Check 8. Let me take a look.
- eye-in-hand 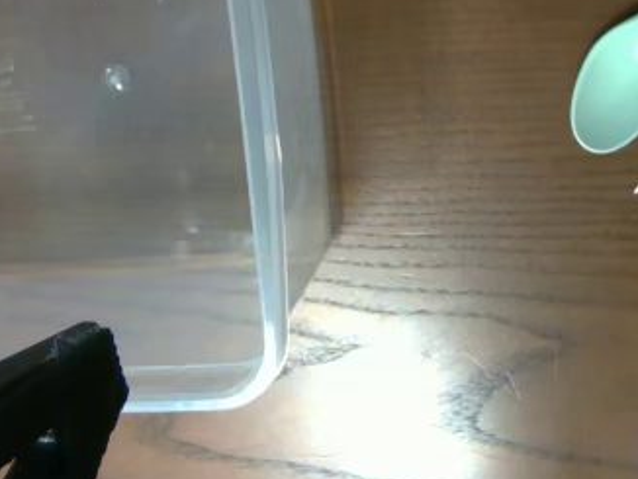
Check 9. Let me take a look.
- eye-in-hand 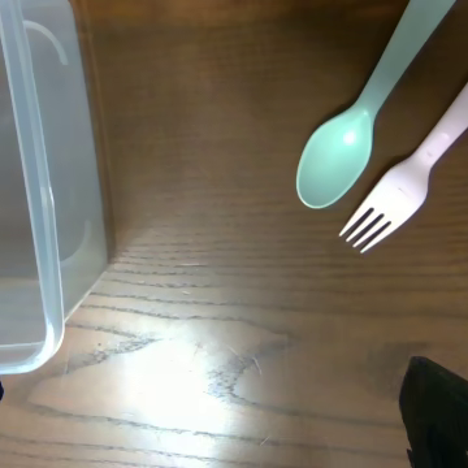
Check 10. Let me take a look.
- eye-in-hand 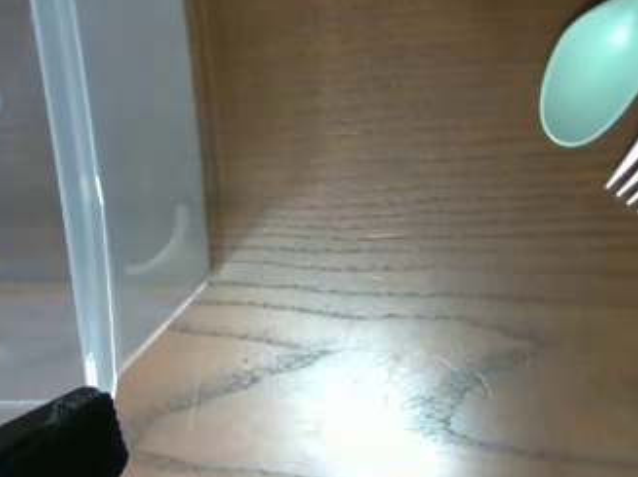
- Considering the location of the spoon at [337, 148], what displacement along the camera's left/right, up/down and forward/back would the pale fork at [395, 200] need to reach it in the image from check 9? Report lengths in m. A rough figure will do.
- left 0.03 meters; up 0.03 meters; forward 0.00 meters
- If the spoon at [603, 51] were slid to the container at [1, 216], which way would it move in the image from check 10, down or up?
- down
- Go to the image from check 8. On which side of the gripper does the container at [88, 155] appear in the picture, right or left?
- left
